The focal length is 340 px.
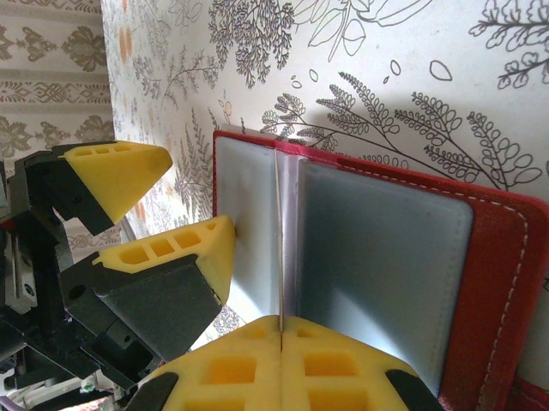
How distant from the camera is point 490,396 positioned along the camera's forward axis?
0.074 m

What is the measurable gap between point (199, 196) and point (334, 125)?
14.8cm

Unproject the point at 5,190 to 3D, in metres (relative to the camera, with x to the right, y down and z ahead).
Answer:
(-0.141, -0.008, 0.172)

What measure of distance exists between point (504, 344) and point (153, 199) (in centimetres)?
35.3

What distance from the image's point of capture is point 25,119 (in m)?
0.535

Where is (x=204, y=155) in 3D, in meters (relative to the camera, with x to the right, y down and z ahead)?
(-0.047, -0.032, 0.217)

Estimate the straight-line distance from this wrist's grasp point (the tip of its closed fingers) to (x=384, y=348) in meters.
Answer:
0.031

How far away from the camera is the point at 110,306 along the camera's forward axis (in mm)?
119

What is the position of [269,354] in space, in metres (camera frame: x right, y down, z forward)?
(-0.001, 0.031, 0.069)

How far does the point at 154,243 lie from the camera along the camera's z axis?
142 mm

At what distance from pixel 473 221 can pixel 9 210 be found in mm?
191

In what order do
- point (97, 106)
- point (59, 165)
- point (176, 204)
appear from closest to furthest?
point (59, 165)
point (176, 204)
point (97, 106)

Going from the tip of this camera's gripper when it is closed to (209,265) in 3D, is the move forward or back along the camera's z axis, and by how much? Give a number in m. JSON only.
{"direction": "forward", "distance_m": 0.045}

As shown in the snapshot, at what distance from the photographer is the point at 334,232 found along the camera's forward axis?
0.110 meters

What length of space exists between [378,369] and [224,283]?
0.096 meters

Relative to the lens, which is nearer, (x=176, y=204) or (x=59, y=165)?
(x=59, y=165)

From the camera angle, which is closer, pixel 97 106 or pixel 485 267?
pixel 485 267

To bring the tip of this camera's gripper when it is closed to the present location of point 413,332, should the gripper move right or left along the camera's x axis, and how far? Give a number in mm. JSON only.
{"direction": "right", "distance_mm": 35}

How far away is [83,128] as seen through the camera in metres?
0.584

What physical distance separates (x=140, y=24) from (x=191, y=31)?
143 millimetres

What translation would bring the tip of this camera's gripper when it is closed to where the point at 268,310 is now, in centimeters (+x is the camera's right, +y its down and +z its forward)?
(-0.5, 1.3, 6.1)

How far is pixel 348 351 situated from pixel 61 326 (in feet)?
0.401

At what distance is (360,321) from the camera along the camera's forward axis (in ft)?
0.344

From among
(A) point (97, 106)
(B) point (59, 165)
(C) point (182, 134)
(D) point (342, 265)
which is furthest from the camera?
(A) point (97, 106)

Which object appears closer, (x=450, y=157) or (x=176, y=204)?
(x=450, y=157)

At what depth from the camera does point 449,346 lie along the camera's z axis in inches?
3.17

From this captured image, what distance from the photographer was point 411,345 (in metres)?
0.089
